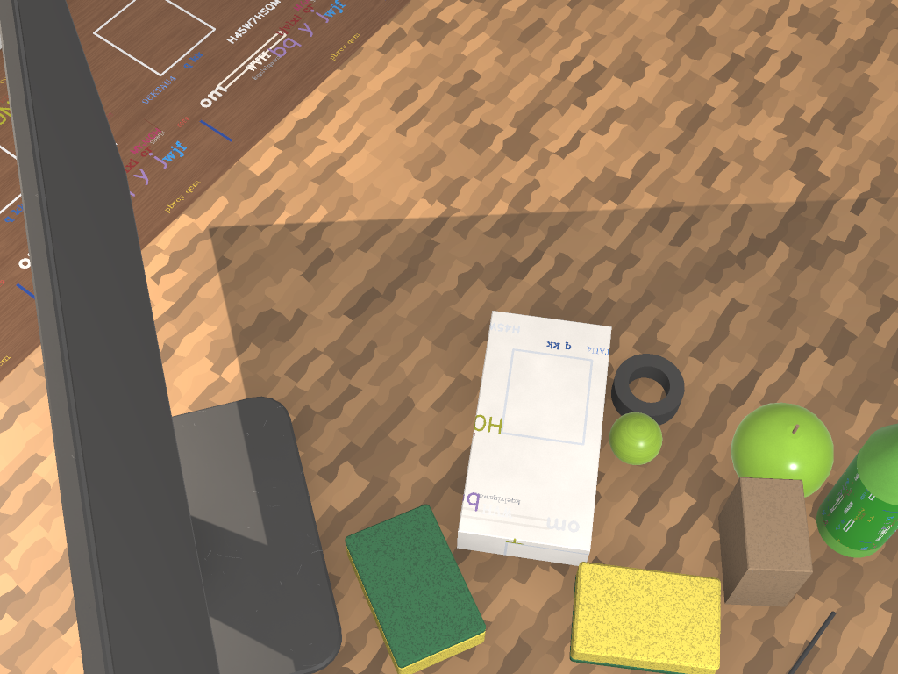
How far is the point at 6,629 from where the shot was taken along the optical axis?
2.801 ft

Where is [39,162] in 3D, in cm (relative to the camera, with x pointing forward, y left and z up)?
(51.4, 17.4, 7.4)

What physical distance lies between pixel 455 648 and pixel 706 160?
0.496 metres

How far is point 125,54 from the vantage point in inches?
78.66

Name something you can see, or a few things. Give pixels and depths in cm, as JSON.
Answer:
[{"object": "ball", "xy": [635, 439], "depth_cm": 89.4}]

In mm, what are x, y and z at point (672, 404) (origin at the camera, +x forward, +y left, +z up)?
(930, -172, -52)

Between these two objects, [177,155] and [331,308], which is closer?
[331,308]

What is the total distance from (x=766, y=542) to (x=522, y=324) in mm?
253

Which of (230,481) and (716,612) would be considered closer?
(716,612)

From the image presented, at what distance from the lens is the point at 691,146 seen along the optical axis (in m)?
1.082

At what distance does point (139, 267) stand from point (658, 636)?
450mm

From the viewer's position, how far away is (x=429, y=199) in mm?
1049

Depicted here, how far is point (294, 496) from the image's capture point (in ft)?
2.943

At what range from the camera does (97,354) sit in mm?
551

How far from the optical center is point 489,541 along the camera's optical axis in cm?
86.6

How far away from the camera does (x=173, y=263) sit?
1.012m

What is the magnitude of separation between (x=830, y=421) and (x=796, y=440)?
98mm

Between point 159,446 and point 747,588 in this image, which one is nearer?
point 159,446
